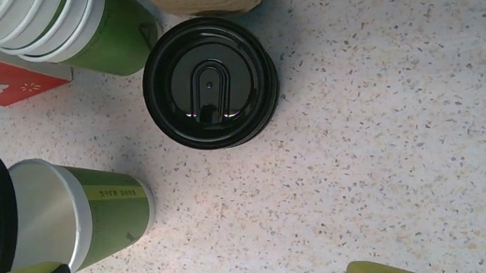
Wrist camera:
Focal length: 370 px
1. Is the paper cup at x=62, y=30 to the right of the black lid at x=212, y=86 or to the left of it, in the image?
Left.
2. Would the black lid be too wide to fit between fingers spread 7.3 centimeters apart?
Yes.
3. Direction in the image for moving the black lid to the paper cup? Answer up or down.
Up.
